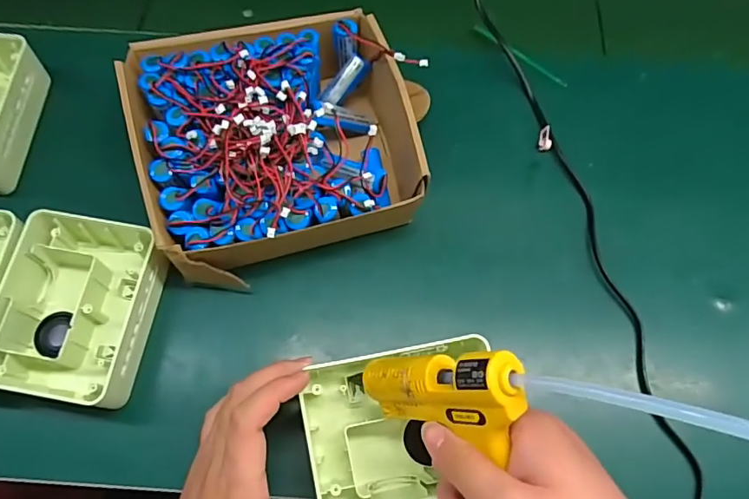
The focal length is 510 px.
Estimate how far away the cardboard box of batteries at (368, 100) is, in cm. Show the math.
Endpoints: (138, 181), (413, 110)
True size ≈ 24.7 cm
Size in pixels = sqrt((413 - 138)^2 + (181 - 110)^2) = 284 px
Depth = focal length * true size / size in pixels = 510 * 24.7 / 284 = 44.4 cm
